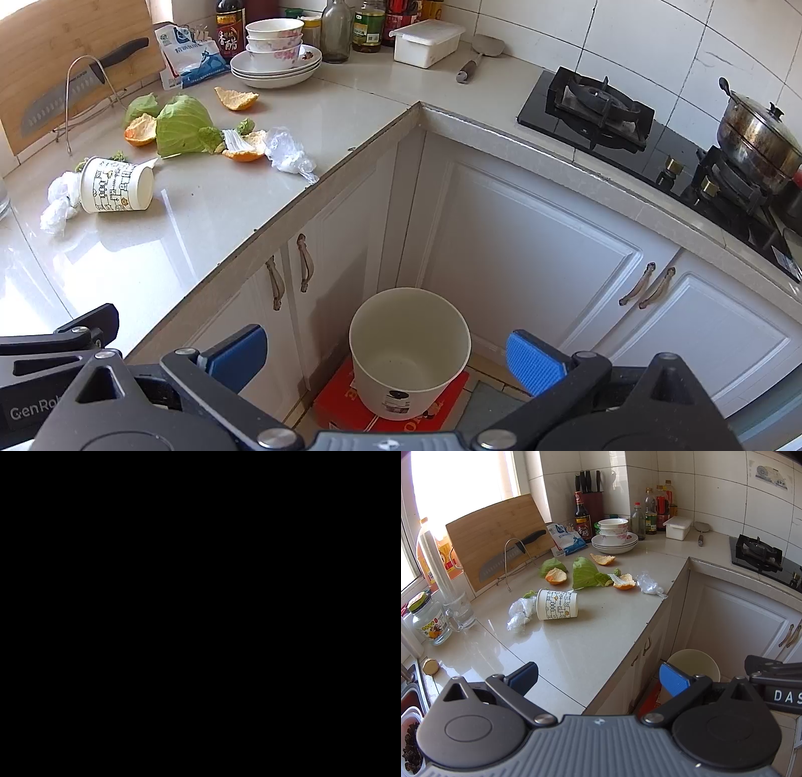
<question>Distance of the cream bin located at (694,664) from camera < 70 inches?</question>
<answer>yes</answer>
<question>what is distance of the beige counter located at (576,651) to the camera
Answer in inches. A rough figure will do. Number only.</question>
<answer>14</answer>
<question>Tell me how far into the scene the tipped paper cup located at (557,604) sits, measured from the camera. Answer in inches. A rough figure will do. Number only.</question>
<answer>15</answer>
